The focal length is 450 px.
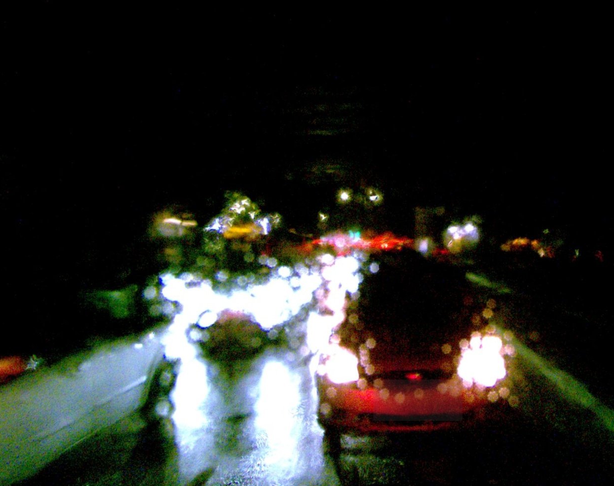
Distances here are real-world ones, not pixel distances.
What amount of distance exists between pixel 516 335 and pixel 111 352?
608 centimetres

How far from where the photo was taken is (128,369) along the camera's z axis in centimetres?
425

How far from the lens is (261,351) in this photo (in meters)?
8.40

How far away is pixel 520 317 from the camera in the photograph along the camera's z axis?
8909 mm

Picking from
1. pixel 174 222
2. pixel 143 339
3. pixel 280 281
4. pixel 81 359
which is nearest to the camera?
pixel 81 359

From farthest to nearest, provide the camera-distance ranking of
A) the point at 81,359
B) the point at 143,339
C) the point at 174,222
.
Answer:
the point at 174,222 → the point at 143,339 → the point at 81,359

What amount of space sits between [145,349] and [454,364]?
2.79 meters

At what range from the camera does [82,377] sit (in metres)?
3.73

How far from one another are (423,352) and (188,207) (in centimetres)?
2475

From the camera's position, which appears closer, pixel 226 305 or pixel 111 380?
pixel 111 380

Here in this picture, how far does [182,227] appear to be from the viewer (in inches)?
1027

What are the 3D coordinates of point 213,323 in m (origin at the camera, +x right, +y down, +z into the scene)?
(-1.55, 1.42, 8.64)

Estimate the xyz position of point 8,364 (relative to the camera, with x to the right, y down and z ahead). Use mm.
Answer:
(-1866, 791, 3462)

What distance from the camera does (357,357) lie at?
12.2 ft

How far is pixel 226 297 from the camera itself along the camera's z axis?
8.63 meters

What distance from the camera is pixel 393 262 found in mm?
10070

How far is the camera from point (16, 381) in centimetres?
309

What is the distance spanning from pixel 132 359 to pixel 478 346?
2974 mm

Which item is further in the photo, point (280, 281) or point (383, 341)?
point (280, 281)

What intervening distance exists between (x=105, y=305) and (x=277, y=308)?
14.4 ft

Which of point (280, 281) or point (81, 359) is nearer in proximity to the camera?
point (81, 359)

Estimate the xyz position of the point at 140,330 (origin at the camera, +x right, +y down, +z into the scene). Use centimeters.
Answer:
(-148, 82, 470)

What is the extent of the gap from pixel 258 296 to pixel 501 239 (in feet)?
223
